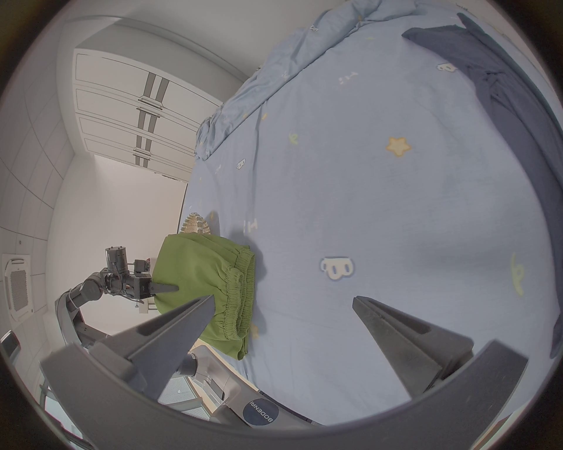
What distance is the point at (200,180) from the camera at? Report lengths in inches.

33.2 inches

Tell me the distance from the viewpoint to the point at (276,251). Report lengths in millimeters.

290 millimeters

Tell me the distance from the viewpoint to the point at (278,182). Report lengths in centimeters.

32.8 centimeters

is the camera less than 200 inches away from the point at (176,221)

Yes

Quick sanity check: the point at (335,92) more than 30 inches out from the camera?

No

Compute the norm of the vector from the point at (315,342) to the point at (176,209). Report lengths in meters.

2.907 meters

